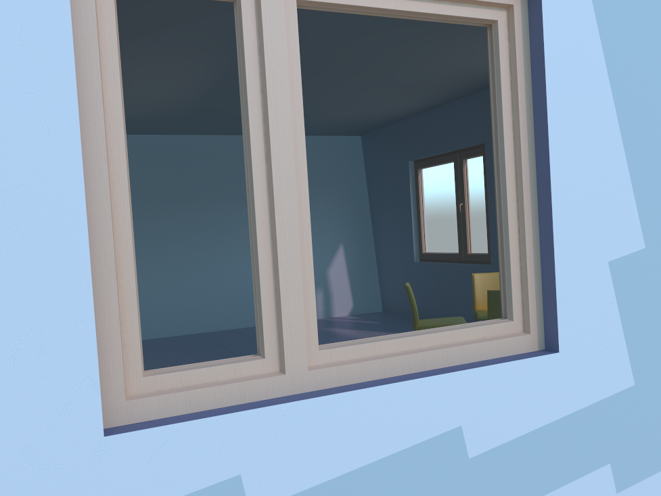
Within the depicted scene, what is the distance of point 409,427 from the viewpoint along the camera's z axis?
182cm

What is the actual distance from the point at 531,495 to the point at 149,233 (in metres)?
6.07

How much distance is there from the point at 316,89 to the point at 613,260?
3.95 m

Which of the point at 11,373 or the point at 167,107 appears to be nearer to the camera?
the point at 11,373

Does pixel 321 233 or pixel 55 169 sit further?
pixel 321 233

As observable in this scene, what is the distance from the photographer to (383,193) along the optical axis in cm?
812

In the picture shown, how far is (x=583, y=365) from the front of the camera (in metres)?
2.11

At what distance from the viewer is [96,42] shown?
152 cm

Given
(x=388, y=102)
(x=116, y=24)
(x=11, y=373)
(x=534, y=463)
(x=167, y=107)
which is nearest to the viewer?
(x=11, y=373)

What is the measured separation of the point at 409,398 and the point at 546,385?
0.54 metres

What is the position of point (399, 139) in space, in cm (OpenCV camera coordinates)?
(88, -138, 766)

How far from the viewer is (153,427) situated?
1.51 metres

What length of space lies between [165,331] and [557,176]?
611 cm

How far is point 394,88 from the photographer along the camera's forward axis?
5.77 m

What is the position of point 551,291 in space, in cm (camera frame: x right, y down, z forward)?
(77, 15, 208)

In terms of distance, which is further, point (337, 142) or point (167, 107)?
point (337, 142)

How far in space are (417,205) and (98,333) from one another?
624cm

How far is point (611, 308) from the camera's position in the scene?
7.11 ft

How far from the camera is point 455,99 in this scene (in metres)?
6.50

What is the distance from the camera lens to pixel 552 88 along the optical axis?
2050 millimetres

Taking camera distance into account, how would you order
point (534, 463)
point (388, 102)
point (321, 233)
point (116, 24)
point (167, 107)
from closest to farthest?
point (116, 24) < point (534, 463) < point (167, 107) < point (388, 102) < point (321, 233)

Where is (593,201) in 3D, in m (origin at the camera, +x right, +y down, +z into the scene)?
(0.93, -0.16, 2.13)

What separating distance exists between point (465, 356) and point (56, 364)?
4.06 ft
